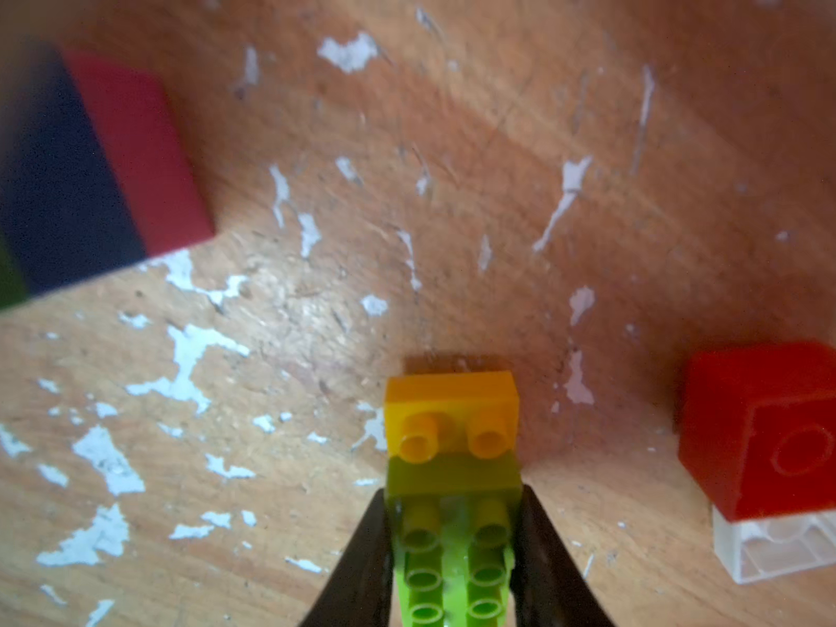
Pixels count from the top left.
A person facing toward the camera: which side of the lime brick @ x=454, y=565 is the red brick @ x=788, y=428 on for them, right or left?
Left.
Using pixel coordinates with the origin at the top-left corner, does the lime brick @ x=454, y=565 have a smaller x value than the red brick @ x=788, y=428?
Yes.
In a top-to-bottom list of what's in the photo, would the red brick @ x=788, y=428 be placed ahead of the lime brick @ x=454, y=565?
Yes.
